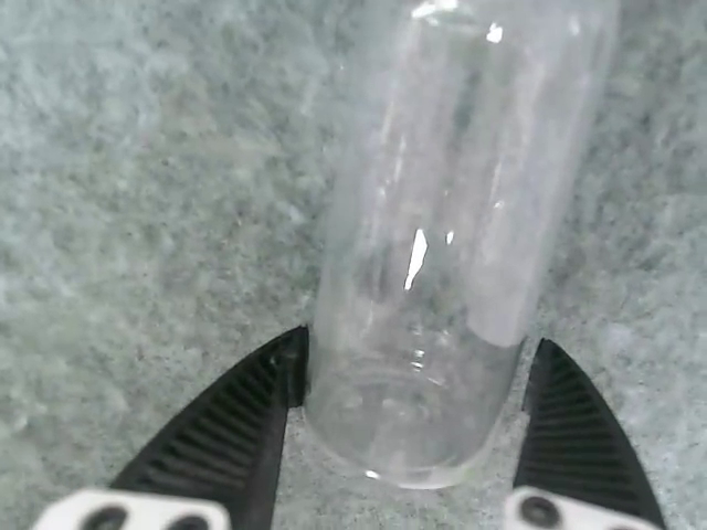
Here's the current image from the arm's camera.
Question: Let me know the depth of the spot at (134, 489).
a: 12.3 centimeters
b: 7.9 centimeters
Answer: b

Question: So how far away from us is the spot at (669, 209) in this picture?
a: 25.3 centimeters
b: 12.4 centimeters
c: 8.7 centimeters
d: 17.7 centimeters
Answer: b

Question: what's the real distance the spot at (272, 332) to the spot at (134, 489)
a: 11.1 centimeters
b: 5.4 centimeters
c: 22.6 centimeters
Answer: b

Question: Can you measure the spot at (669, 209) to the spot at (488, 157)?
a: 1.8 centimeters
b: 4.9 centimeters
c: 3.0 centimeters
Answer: b

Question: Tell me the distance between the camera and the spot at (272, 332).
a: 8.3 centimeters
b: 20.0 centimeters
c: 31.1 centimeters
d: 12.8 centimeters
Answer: d

